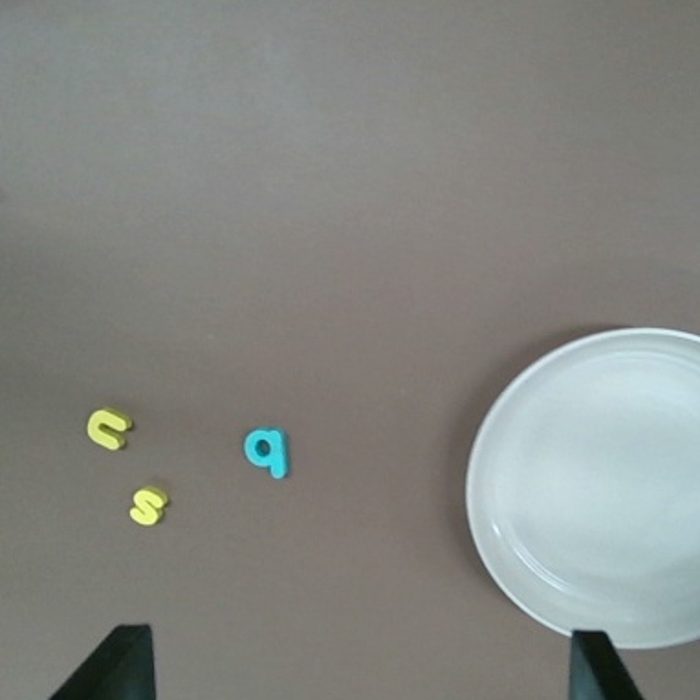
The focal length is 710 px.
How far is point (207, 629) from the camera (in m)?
0.494
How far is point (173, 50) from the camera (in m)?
0.417
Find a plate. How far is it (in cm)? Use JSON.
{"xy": [640, 468], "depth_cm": 43.3}
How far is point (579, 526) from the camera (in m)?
0.445
